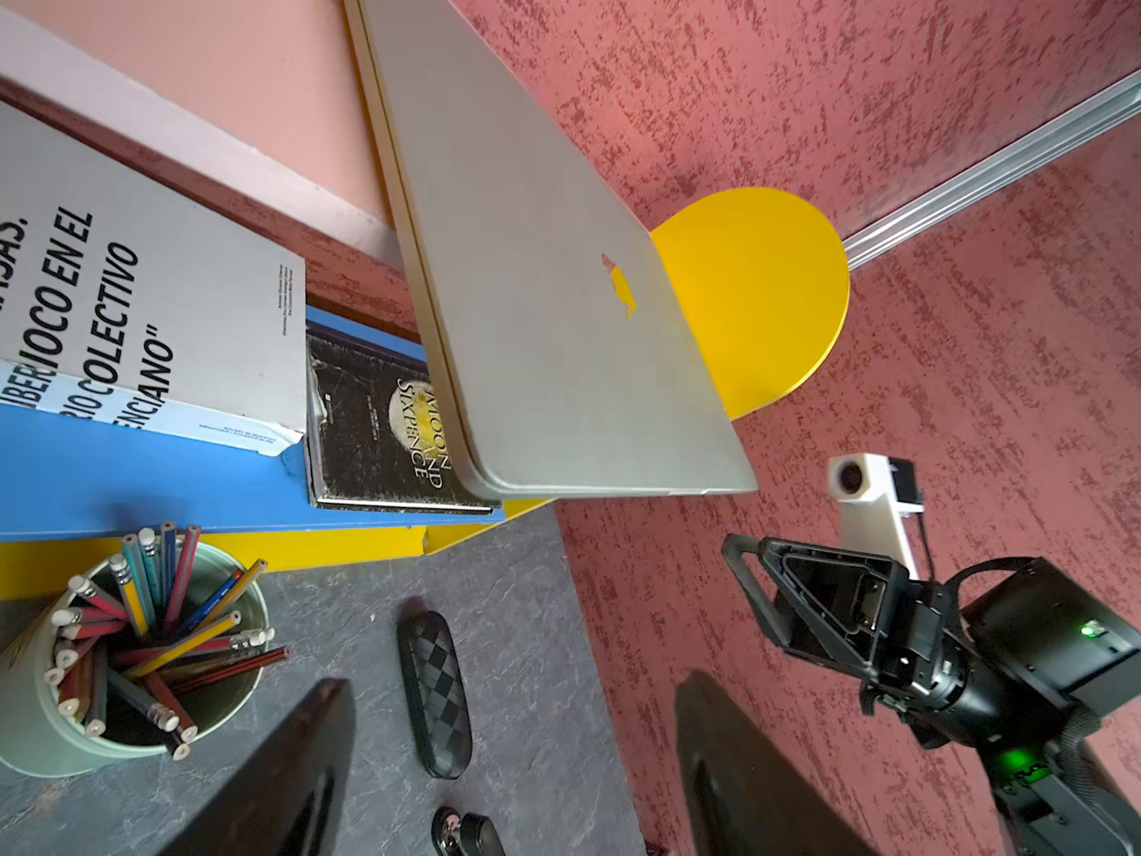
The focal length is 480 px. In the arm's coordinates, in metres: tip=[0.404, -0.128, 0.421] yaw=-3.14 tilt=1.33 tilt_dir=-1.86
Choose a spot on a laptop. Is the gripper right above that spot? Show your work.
Laptop: at (572, 387)
Where the gripper would land: (14, 820)
Error right in the picture ≈ 0.016 m
Error up in the picture ≈ 0.086 m
Picture right, in the arm's axes = (cos(yaw), sin(yaw)) = (cos(-3.14), sin(-3.14)) = (-1.000, -0.002)
Picture up, in the arm's axes = (-sin(yaw), cos(yaw)) = (0.002, -1.000)
Move = error right · picture right + error up · picture up = 0.016 · (-1.000, -0.002) + 0.086 · (0.002, -1.000) = (-0.016, -0.086) m
Goal = tip + move = (0.404, -0.128) + (-0.016, -0.086) = (0.388, -0.214) m
Length of the move = √((-0.016)² + (-0.086)²) = 0.087 m
Lined up (within 0.02 m)? 0.087 ≥ 0.02, so no
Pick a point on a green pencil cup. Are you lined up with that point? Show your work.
Green pencil cup: at (41, 744)
Where the gripper would land: (14, 820)
Error right in the picture ≈ -0.017 m (measured parallel to the ground, though from here the point appears right of the landing spot)
Error up in the picture ≈ 0.028 m
Picture right, in the arm's axes = (cos(yaw), sin(yaw)) = (cos(-3.14), sin(-3.14)) = (-1.000, -0.002)
Picture up, in the arm's axes = (-sin(yaw), cos(yaw)) = (0.002, -1.000)
Move = error right · picture right + error up · picture up = -0.017 · (-1.000, -0.002) + 0.028 · (0.002, -1.000) = (0.017, -0.028) m
Goal = tip + move = (0.404, -0.128) + (0.017, -0.028) = (0.421, -0.156) m
Length of the move = √(0.017² + (-0.028)²) = 0.033 m
Lined up (within 0.02 m)? 0.033 ≥ 0.02, so no
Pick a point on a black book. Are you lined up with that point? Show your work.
Black book: at (378, 459)
Where the gripper would land: (14, 820)
Error right in the picture ≈ 0.095 m
Error up in the picture ≈ 0.234 m
Picture right, in the arm's axes = (cos(yaw), sin(yaw)) = (cos(-3.14), sin(-3.14)) = (-1.000, -0.002)
Picture up, in the arm's axes = (-sin(yaw), cos(yaw)) = (0.002, -1.000)
Move = error right · picture right + error up · picture up = 0.095 · (-1.000, -0.002) + 0.234 · (0.002, -1.000) = (-0.095, -0.234) m
Goal = tip + move = (0.404, -0.128) + (-0.095, -0.234) = (0.309, -0.362) m
Length of the move = √((-0.095)² + (-0.234)²) = 0.253 m
Lined up (within 0.02 m)? 0.253 ≥ 0.02, so no
